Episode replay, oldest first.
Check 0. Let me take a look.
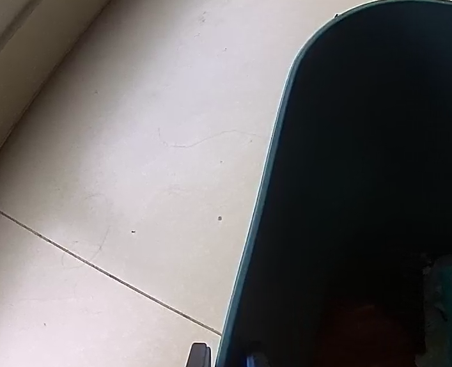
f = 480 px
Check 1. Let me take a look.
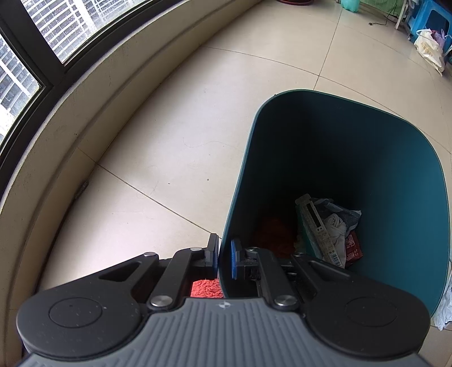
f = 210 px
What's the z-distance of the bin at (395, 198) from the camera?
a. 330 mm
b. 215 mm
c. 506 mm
b.
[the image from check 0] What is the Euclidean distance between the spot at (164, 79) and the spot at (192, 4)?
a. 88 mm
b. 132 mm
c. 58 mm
b.
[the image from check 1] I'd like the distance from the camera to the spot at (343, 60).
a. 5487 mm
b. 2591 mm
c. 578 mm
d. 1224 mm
c.
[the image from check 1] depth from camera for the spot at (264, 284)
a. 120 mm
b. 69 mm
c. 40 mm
b.
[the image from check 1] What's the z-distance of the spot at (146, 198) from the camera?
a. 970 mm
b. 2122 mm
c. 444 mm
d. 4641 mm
c.
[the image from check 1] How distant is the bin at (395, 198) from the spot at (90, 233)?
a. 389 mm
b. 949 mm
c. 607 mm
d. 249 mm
c.
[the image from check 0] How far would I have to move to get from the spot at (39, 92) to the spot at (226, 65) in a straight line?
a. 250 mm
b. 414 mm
a.
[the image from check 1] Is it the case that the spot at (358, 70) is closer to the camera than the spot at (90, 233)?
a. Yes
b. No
b.
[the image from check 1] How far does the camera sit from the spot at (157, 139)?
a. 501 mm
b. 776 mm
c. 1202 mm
a.
